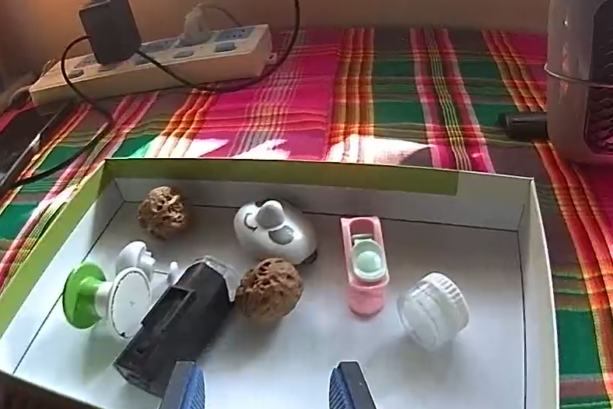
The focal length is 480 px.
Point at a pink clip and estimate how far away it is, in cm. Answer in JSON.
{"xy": [362, 230], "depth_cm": 22.2}
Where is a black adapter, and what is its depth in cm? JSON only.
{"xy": [111, 30], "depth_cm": 41.4}
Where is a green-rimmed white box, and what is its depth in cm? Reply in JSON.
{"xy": [479, 400], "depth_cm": 17.0}
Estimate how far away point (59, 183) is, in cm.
34.1
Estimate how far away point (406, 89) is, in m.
0.349
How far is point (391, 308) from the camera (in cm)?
20.9
